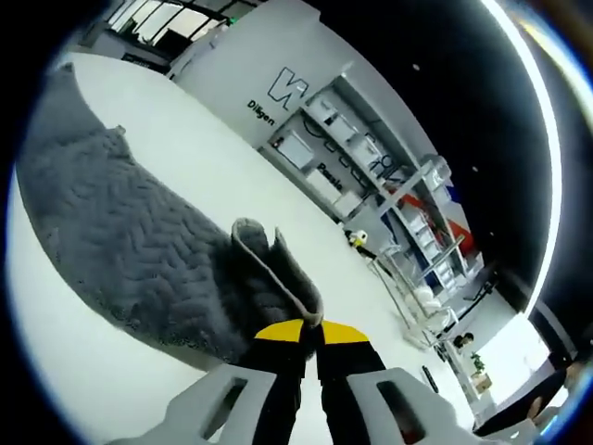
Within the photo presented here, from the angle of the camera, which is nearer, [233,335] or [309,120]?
[233,335]

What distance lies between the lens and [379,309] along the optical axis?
52.2 centimetres

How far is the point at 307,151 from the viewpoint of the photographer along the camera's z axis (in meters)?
2.08

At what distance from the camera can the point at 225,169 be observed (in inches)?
15.81

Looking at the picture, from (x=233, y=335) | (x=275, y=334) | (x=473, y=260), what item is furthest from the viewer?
(x=473, y=260)

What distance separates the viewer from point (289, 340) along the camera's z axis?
0.278 ft

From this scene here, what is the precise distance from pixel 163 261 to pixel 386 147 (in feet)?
9.55

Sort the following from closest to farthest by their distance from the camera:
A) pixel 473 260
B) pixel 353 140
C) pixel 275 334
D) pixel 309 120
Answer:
pixel 275 334
pixel 353 140
pixel 309 120
pixel 473 260

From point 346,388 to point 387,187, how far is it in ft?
9.66

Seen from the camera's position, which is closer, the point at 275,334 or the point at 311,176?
the point at 275,334

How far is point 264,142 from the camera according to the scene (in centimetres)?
186.2

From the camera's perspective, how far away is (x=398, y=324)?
0.56 metres

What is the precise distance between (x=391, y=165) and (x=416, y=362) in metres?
2.74

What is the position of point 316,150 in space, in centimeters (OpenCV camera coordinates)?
(11.3, -106.4, 243.2)

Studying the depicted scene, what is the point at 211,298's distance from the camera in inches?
5.45

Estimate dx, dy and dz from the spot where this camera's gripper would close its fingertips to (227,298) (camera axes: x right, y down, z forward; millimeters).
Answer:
(-79, 1, 22)

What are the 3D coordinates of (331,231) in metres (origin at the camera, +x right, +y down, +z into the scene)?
(0.097, -0.001, 0.806)

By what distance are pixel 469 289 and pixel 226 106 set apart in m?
6.28

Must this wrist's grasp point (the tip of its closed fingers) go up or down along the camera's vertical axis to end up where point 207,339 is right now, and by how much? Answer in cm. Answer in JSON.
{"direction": "down", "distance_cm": 2.2}

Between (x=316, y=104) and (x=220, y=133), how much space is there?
1.61 metres

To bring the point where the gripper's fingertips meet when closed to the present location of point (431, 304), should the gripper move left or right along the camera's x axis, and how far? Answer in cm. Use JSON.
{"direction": "right", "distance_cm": 39.2}

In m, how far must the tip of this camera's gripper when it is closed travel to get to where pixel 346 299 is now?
0.29

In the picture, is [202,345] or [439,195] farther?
[439,195]

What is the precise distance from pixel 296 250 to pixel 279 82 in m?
2.53

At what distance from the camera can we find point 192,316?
11.3 centimetres

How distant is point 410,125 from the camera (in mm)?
2343

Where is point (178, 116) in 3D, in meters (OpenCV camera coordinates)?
(-0.360, -0.321, 0.387)
